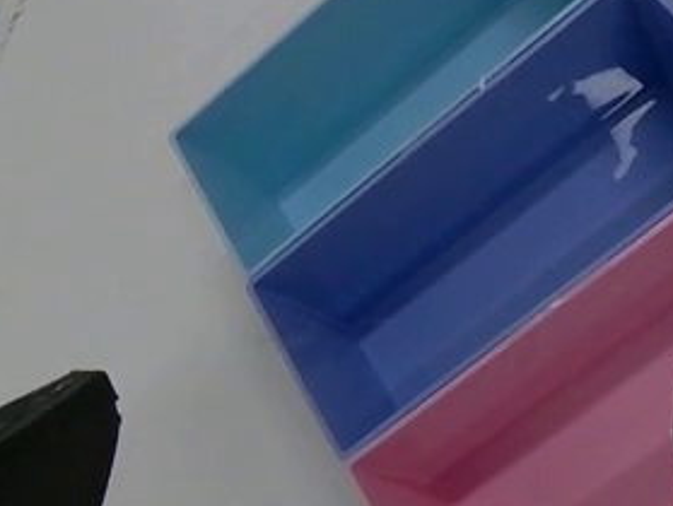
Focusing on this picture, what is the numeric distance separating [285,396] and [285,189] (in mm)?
89

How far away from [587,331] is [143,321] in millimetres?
225

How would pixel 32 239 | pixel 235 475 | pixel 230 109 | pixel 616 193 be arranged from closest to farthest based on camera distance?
1. pixel 616 193
2. pixel 230 109
3. pixel 235 475
4. pixel 32 239

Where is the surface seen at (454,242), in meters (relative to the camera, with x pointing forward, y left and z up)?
(0.364, -0.046, 0.004)

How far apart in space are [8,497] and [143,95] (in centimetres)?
38.7

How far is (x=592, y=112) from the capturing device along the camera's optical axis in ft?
1.112

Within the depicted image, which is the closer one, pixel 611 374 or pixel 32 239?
pixel 611 374

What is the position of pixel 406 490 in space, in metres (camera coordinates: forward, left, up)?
(0.310, -0.024, -0.079)

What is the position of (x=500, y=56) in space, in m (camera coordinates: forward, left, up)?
(0.383, -0.067, 0.080)

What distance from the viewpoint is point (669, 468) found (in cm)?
30.4

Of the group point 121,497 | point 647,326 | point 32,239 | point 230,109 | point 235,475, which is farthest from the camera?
point 32,239

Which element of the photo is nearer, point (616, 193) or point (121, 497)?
point (616, 193)

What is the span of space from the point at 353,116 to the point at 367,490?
0.172 m

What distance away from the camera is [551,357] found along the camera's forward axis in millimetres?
296

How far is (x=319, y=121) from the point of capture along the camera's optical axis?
392mm

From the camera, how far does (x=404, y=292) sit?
37.0 centimetres

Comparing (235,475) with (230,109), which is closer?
(230,109)

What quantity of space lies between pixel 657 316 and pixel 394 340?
4.08 inches

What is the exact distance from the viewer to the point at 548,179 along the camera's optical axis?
0.355 meters

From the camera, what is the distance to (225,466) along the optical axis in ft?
1.306

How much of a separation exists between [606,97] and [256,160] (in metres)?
0.142

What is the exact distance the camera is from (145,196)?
46.5 centimetres

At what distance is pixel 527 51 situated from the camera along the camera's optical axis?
0.299m
